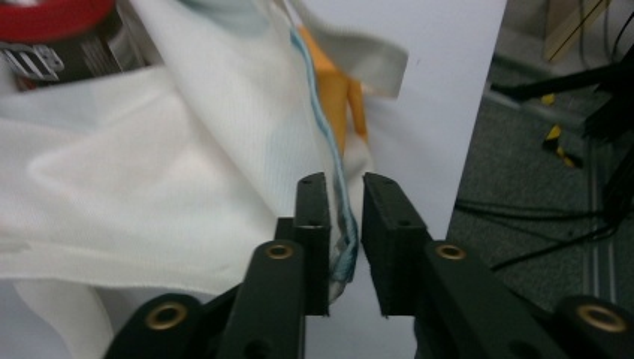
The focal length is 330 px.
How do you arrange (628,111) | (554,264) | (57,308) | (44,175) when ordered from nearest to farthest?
(57,308) < (44,175) < (554,264) < (628,111)

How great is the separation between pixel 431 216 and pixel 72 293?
17.7cm

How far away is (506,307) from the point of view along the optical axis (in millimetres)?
55

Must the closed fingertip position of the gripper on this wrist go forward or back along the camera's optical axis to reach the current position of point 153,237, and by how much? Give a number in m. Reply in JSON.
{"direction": "forward", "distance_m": 0.036}

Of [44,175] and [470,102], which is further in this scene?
[470,102]

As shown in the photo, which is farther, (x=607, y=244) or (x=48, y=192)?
(x=607, y=244)

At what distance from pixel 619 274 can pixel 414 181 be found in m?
1.043

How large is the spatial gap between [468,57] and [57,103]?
290mm

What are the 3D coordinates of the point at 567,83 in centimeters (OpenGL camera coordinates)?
(80.5, 30.8, -103.3)

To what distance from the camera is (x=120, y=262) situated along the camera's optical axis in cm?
13.7

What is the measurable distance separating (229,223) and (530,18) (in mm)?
1822

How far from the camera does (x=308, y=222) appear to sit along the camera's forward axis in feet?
0.256

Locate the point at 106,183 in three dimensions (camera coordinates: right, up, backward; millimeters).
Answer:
(-100, -2, -154)

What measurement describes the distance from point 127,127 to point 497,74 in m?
1.457

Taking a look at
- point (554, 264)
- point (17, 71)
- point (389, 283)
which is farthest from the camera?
point (554, 264)

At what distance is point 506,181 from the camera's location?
3.218ft

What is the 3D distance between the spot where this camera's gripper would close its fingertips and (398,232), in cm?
3.9

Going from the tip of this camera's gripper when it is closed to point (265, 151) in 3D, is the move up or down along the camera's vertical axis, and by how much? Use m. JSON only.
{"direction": "up", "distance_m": 0.019}

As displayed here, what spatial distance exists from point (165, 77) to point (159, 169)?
5.8 centimetres

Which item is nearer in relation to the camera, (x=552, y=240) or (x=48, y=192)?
(x=48, y=192)

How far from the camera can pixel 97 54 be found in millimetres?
170

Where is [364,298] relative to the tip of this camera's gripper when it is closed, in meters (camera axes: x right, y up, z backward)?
(0.015, -0.052, -0.046)

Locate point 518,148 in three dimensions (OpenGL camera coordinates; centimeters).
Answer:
(65.7, 9.8, -105.1)

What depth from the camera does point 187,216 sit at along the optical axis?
0.525 feet

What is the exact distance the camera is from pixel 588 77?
0.997 meters

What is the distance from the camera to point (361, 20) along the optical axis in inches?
11.20

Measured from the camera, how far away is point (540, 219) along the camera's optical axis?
0.928 meters
